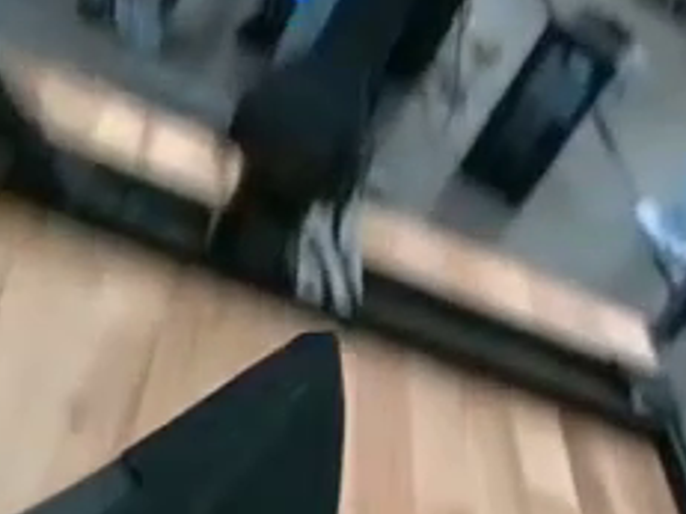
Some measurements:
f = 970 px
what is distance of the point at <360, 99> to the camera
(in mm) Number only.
610
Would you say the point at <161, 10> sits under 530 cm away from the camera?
Yes.
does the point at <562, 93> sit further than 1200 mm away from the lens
Yes.
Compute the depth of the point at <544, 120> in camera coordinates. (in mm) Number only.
2648
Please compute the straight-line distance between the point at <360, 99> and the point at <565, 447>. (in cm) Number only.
30.7
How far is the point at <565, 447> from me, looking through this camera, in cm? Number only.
71.5
